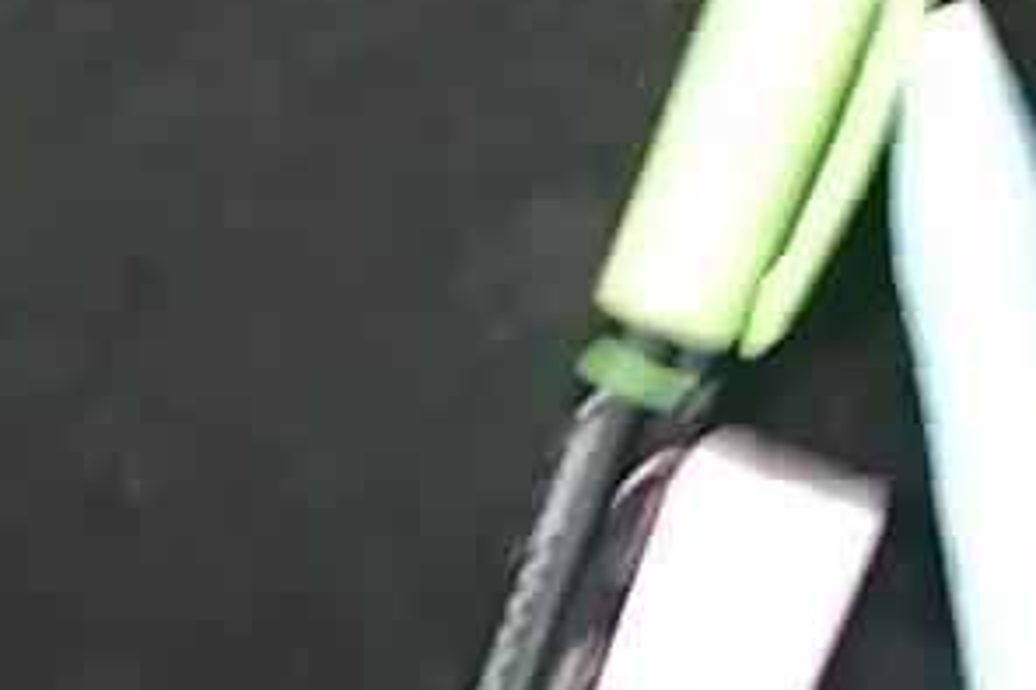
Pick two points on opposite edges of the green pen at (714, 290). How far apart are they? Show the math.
Real size ≈ 1.5 cm
Endpoints: (611, 251), (791, 319)
Apparent size = √((791 - 611)² + (319 - 251)²) = 192 px
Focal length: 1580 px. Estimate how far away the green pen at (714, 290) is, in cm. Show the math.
Depth = focal length · real size / apparent size = 1580 · 1.5 / 192 = 12.3 cm
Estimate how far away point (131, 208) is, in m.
0.14
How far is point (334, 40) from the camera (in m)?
0.13
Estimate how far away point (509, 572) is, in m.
0.14
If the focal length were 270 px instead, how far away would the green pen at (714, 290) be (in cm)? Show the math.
Depth = focal length · real size / apparent size = 270 · 1.5 / 192 = 2.1 cm
